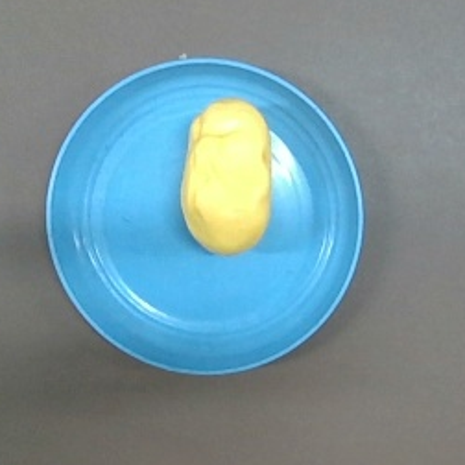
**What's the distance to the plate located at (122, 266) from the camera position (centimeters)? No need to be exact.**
About 46 cm

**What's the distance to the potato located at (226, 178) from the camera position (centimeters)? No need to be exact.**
About 42 cm

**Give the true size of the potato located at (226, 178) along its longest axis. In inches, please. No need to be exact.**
About 4 in

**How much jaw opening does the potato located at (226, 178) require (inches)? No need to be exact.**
About 2 in

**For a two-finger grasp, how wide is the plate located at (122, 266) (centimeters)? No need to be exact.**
About 20 cm

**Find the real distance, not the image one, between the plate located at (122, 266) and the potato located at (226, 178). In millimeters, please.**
About 101 mm

